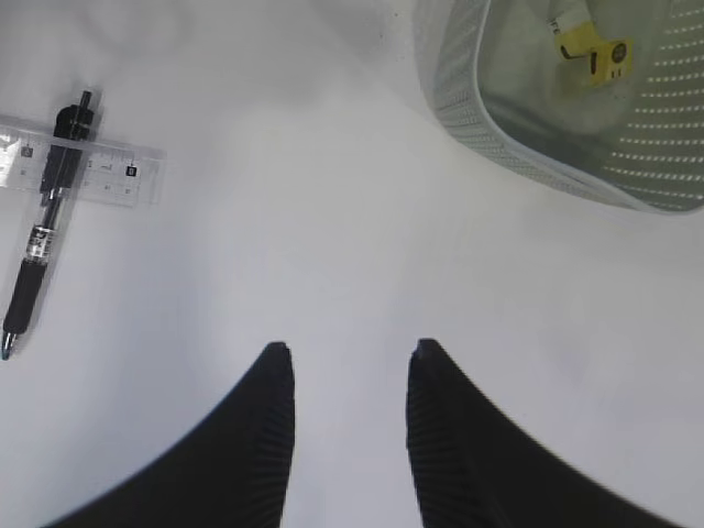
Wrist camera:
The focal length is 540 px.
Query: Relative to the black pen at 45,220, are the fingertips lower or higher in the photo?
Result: Lower.
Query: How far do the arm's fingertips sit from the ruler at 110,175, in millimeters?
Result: 218 mm.
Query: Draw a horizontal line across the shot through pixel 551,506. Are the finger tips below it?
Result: No.
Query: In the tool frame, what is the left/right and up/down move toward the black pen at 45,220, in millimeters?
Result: Left: 155 mm, then down: 33 mm.
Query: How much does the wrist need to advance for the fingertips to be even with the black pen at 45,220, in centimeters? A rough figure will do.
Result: 17 cm.
